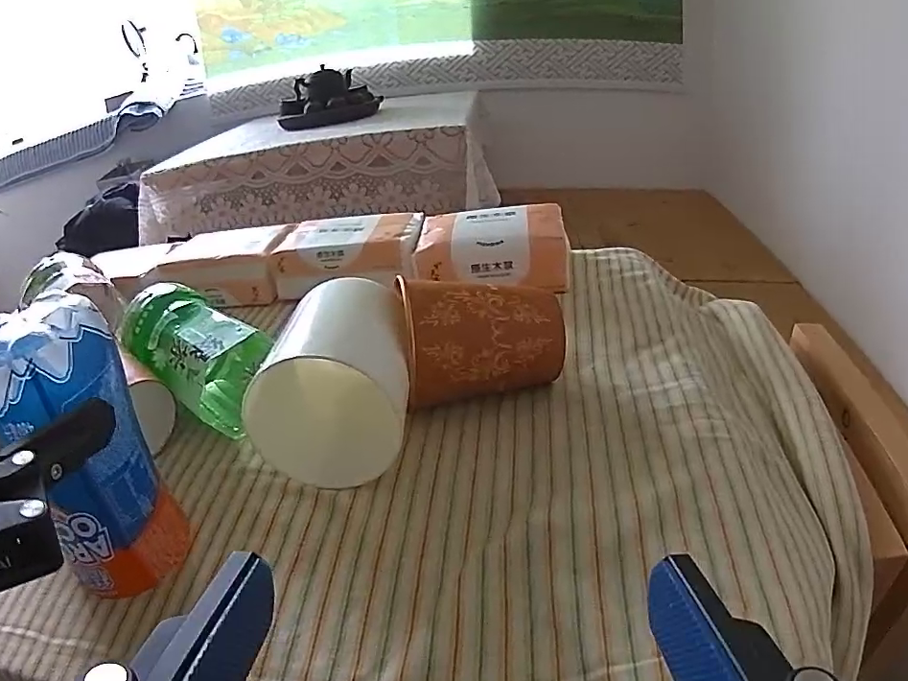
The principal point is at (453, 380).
Roughly where is the green bottle relative to the camera, in inches? Use x right, y down, z forward for the axes and give x, y, z.

[-5.2, -1.0, 11.4]

